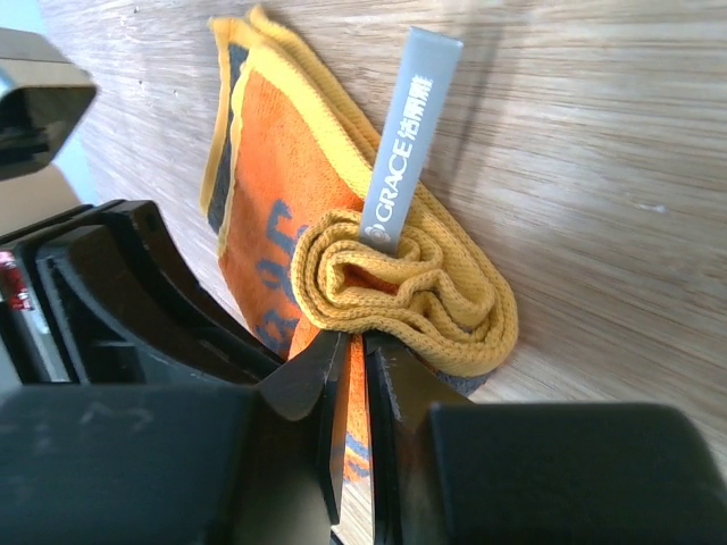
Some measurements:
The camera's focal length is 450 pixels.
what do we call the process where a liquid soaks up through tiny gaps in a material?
capillary action
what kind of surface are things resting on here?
they're on a light brown surface with a wood grain look.
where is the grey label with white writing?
it's sticking out next to the rolled yellow edge of the orange cloth.
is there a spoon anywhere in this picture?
no, there's no spoon in view.
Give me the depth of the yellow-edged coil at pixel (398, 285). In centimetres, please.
The camera is 12 cm from the yellow-edged coil at pixel (398, 285).
